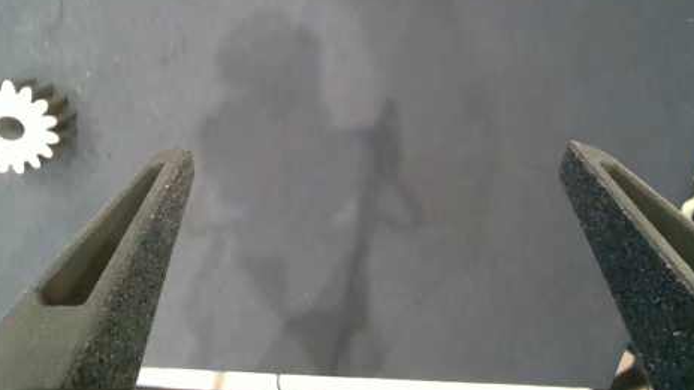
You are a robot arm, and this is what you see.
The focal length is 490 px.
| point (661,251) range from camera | 8.7 cm. |
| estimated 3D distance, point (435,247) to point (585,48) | 17.1 cm. |
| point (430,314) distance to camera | 38.2 cm. |
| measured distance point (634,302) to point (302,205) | 25.4 cm. |
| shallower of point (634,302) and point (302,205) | Point (634,302). |
